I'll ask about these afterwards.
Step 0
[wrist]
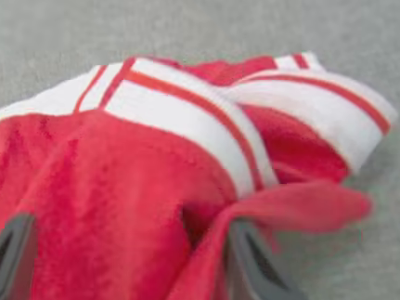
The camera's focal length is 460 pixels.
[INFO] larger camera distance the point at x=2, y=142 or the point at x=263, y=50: point at x=263, y=50
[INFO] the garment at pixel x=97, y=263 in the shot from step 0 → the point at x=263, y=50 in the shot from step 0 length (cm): 15
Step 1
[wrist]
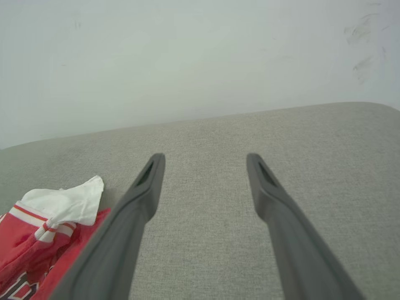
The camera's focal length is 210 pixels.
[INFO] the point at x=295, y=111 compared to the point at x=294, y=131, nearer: point at x=294, y=131
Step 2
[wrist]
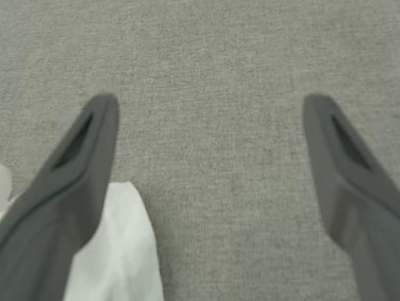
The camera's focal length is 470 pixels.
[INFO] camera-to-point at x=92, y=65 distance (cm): 27
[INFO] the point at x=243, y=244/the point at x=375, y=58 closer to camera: point at x=243, y=244
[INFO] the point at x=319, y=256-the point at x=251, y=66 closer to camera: point at x=319, y=256
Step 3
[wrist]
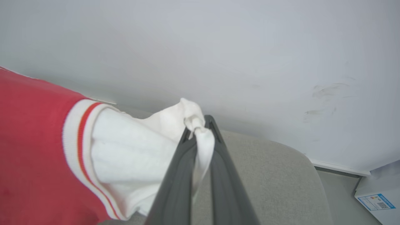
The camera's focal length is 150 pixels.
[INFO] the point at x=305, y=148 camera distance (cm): 65
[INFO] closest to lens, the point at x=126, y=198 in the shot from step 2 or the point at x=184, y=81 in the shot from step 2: point at x=126, y=198 in the shot from step 2
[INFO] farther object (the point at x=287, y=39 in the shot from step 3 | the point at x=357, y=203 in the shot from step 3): point at x=357, y=203 in the shot from step 3
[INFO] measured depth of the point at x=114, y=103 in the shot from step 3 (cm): 59
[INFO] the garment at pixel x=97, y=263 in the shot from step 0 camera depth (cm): 11
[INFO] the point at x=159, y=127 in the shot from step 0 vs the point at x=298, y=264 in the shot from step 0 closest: point at x=159, y=127 in the shot from step 0
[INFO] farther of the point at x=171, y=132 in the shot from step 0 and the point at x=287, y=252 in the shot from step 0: point at x=287, y=252 in the shot from step 0
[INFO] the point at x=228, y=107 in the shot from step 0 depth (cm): 13
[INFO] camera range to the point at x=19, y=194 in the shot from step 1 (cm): 36
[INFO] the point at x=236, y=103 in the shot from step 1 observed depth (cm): 63
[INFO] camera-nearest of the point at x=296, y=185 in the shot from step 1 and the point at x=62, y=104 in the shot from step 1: point at x=296, y=185 in the shot from step 1
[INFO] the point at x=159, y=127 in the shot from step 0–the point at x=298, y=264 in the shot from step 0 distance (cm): 7
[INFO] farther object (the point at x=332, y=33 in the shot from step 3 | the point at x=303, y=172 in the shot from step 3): point at x=303, y=172 in the shot from step 3
